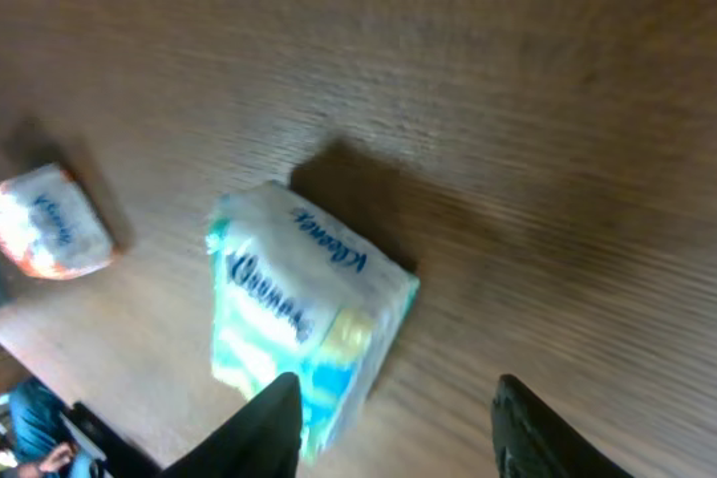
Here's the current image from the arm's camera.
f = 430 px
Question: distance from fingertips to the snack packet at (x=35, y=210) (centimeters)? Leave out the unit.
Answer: 19.1

